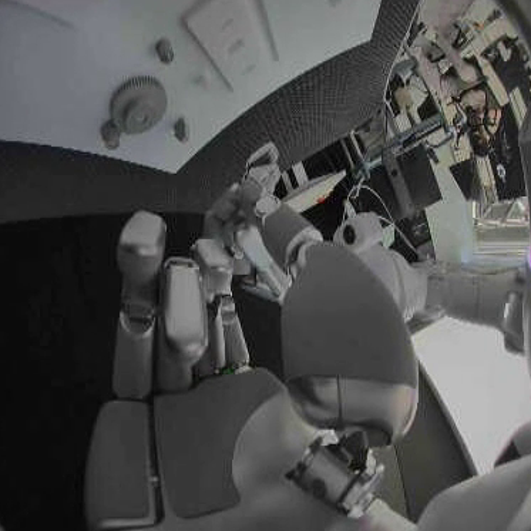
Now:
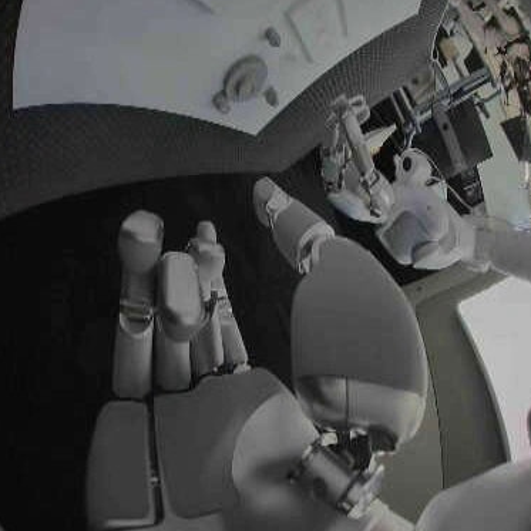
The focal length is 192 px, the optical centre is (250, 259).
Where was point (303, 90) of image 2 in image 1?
[228, 124]
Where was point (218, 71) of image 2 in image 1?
[102, 96]
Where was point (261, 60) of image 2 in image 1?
[156, 82]
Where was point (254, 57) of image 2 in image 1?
[146, 78]
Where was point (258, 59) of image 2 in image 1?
[152, 80]
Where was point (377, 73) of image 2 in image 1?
[323, 112]
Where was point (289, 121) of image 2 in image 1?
[217, 160]
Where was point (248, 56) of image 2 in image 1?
[138, 77]
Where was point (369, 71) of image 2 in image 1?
[312, 109]
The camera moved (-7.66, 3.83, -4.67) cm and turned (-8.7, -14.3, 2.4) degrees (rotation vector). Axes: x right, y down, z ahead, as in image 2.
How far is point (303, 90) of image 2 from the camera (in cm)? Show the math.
In image 1: (228, 124)
Lens distortion: too large to triangulate
Depth by eye ≈ 30.1 cm
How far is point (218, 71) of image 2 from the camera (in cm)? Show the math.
In image 1: (102, 96)
Lens distortion: too large to triangulate
Depth by eye ≈ 18.2 cm
